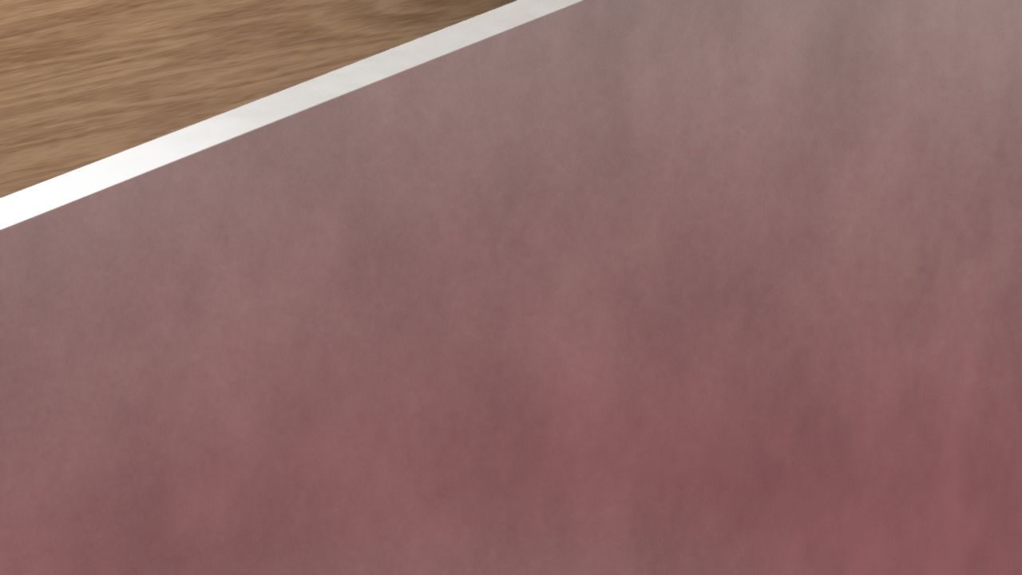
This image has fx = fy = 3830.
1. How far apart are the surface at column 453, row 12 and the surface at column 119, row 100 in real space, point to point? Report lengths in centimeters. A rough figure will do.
approx. 19 centimeters
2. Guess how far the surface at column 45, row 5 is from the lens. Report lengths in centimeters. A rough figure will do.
approx. 173 centimeters
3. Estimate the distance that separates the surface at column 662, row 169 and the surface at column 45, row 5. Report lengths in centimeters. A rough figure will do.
approx. 58 centimeters
